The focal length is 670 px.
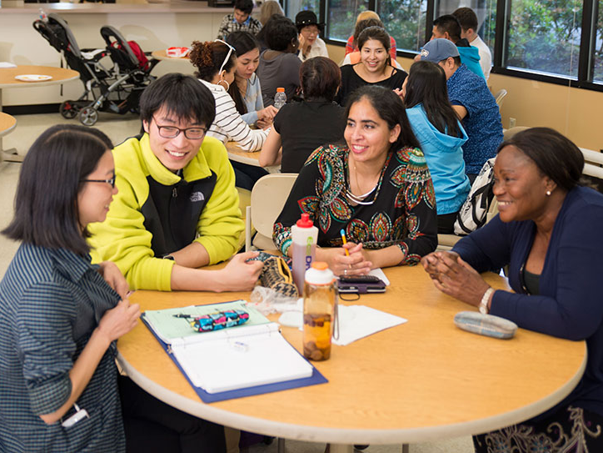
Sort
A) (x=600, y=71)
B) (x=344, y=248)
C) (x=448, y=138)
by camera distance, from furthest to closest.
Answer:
(x=600, y=71), (x=448, y=138), (x=344, y=248)

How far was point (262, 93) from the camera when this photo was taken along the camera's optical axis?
554 cm

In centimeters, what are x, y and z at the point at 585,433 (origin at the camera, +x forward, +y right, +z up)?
(170, 71, -52)

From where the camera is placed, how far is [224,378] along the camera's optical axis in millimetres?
1424

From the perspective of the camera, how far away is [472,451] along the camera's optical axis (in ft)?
8.33

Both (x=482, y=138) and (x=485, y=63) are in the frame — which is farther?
(x=485, y=63)

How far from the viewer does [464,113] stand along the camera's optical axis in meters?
4.20

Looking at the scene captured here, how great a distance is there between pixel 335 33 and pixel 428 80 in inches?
272

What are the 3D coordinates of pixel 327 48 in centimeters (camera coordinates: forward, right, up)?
(1013, 39, 267)

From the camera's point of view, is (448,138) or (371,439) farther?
(448,138)

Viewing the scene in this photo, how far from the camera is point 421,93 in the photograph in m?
3.54

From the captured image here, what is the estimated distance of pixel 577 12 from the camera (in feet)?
19.8

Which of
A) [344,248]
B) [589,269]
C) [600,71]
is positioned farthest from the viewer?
[600,71]

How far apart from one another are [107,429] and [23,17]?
7.91 meters

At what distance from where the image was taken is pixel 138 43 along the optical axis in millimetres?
9218

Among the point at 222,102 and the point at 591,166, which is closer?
the point at 591,166

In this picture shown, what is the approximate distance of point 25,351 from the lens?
1.39 meters

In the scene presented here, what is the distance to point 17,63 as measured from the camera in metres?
8.41

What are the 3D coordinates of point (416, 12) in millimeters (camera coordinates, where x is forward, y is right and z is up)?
(8373, 1421, 2646)

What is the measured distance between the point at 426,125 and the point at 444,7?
506 centimetres

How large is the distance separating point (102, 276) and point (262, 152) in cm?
209

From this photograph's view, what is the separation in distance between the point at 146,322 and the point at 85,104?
719cm

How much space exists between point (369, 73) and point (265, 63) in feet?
3.24
